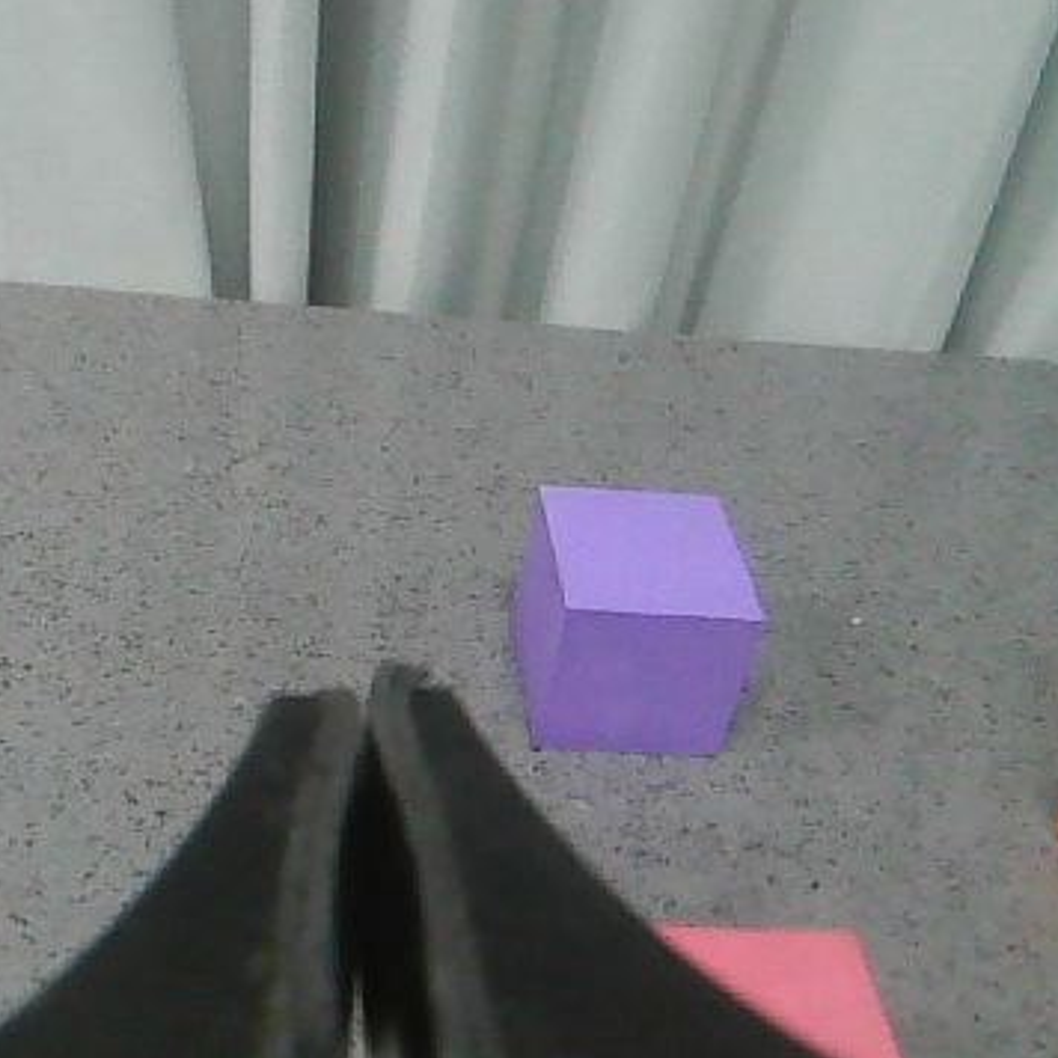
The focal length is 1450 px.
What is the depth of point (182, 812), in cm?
43.1
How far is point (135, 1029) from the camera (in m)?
0.069
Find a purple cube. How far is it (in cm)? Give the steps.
Pixel: (637, 601)
Opposite edges: (633, 751), (646, 493)
Size in pixels = √((646 - 633)² + (751 - 493)²) = 258 px
Actual size ≈ 8.3 cm
Depth = focal length × actual size / size in pixels = 1450 × 8.3 / 258 = 46.6 cm
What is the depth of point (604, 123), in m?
0.645
